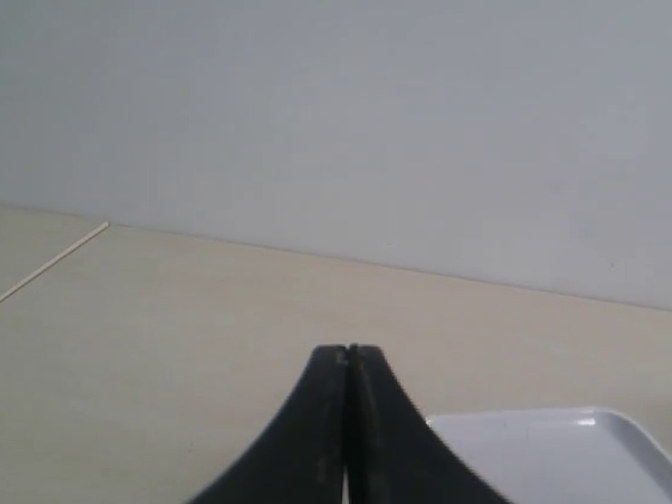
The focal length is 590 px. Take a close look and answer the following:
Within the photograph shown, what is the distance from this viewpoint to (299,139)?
2.002ft

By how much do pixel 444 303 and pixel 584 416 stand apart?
0.600ft

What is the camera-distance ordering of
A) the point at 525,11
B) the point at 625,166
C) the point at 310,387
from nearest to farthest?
1. the point at 310,387
2. the point at 525,11
3. the point at 625,166

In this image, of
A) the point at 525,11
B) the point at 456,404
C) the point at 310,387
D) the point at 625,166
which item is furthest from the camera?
the point at 625,166

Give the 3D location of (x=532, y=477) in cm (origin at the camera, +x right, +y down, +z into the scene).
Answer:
(13.5, 15.4, 40.9)

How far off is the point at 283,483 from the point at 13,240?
662 mm

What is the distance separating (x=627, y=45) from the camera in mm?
529

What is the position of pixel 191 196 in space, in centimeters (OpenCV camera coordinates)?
(-16.1, -6.2, 66.0)

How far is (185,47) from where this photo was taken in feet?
1.90

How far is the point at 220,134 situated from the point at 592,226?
403 millimetres

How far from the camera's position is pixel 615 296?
25.75 inches

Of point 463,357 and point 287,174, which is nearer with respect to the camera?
point 463,357

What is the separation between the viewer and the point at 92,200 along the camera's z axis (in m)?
0.68

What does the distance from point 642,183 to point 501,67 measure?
7.43 inches

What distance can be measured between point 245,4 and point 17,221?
1.199ft

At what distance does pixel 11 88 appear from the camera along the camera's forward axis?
0.62 m

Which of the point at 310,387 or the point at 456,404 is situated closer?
the point at 310,387

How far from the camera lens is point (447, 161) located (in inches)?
23.69

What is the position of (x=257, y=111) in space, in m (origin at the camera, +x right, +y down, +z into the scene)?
(-0.080, -0.144, 0.602)

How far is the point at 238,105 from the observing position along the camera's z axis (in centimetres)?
60.2

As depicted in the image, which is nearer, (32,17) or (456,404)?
(456,404)

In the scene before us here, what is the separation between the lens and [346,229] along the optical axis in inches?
25.78

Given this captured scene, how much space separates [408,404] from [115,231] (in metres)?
0.66
